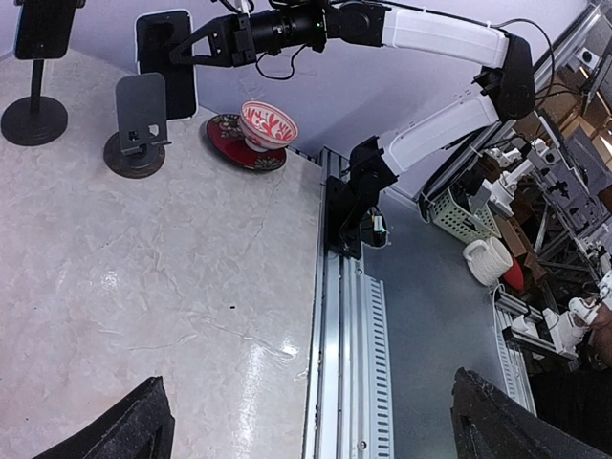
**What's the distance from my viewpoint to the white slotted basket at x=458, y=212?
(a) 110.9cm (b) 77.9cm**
b

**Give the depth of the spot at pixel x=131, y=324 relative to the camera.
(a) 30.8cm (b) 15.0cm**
a

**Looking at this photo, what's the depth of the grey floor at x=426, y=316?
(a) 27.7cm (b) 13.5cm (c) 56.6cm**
c

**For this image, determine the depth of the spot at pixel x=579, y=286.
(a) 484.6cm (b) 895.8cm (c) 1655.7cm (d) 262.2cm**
d

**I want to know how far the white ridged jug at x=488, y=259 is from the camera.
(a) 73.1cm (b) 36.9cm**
a

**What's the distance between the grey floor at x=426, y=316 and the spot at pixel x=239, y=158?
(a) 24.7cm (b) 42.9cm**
b

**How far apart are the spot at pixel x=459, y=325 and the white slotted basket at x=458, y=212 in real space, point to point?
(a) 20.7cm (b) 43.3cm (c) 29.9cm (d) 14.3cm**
c

